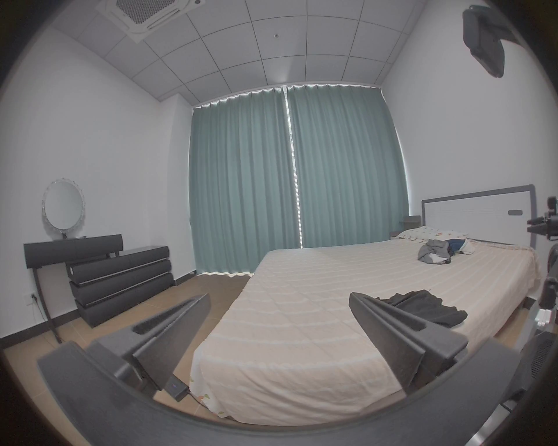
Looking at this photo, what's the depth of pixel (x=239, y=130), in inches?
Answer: 80.2in.
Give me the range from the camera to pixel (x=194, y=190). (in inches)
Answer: 84.2in.
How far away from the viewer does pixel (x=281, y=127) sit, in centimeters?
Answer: 194.9cm.
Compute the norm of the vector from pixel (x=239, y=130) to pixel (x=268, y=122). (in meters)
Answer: 0.452m.
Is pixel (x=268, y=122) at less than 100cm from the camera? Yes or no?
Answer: No.
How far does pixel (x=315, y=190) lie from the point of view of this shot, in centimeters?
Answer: 194.5cm.
